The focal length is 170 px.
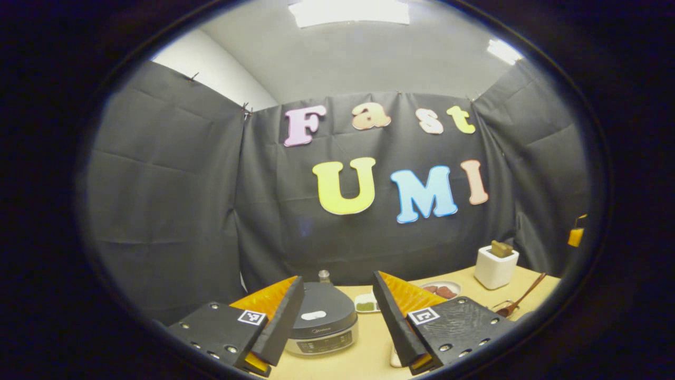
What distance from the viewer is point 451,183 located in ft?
2.634

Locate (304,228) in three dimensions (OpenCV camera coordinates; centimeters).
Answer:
(-17.9, 23.1, 87.7)

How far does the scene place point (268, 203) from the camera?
0.933 meters

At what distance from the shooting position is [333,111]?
105.5 cm

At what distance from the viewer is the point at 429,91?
1.968 meters

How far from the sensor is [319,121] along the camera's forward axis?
105.0cm

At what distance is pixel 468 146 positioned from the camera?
828 millimetres

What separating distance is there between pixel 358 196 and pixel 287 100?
109.90 inches

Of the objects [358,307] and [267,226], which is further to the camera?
[267,226]

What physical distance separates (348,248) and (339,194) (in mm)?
323

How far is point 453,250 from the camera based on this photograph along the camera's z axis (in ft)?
2.330

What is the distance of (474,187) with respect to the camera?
76.3cm

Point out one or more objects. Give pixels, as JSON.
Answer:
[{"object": "cloth wall", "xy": [174, 201]}]

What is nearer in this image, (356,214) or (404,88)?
(356,214)

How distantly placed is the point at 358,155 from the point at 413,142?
1.165ft

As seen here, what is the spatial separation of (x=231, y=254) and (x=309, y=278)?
0.498 m

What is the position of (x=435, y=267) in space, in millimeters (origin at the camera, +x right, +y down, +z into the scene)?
(533, 470, 710)

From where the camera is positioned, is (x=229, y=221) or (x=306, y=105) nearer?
(x=229, y=221)
